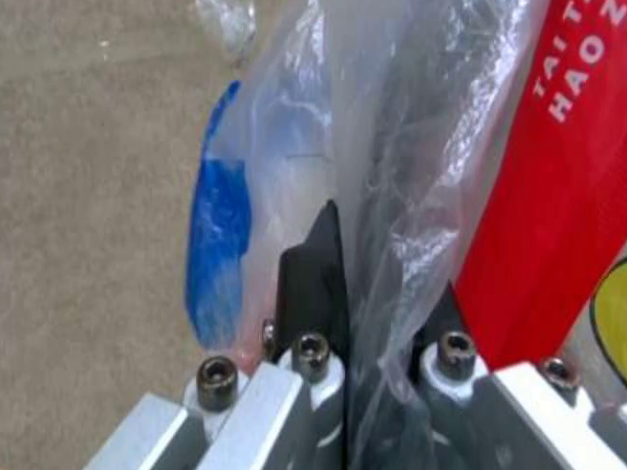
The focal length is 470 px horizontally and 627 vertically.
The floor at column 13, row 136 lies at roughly 552 millimetres from the camera.
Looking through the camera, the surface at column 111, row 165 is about 586 millimetres away.
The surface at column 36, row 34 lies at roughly 615 millimetres from the camera.
